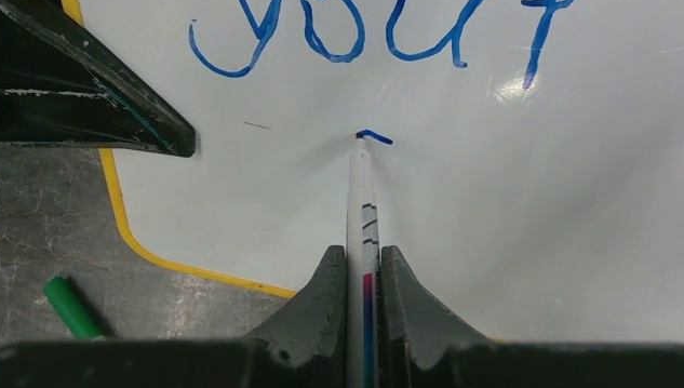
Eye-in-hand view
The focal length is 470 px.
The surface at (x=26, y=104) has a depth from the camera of 18.7 centimetres.
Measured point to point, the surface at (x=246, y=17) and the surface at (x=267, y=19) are 0.7 centimetres apart.
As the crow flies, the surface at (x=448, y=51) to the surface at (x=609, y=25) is 5.0 centimetres.
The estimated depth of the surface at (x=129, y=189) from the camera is 22.5 centimetres.
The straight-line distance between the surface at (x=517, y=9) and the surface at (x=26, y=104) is 18.3 centimetres.
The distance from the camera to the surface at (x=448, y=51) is 15.5 centimetres.
